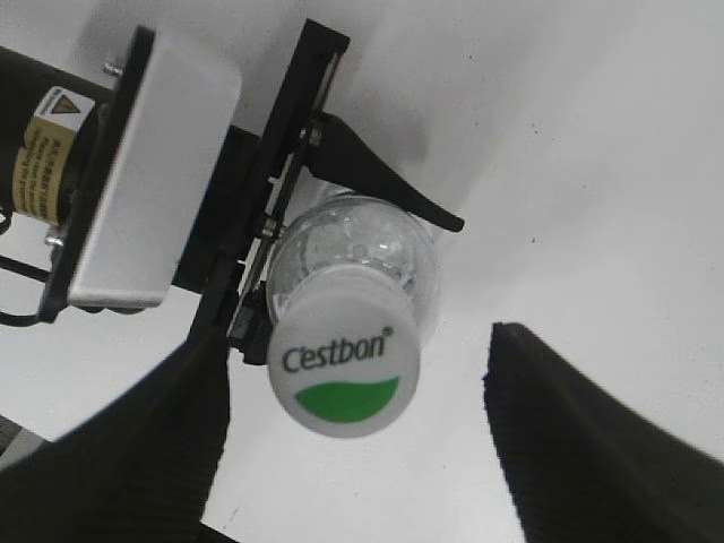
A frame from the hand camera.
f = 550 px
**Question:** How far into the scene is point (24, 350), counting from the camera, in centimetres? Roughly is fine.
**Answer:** 31 cm

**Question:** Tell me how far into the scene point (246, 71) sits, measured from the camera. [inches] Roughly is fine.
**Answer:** 11 in

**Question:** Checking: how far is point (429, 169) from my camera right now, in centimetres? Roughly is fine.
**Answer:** 28 cm

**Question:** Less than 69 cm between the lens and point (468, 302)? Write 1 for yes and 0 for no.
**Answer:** 1

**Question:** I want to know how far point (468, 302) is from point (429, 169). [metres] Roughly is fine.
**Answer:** 0.07 m

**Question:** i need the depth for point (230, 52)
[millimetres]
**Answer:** 271 mm

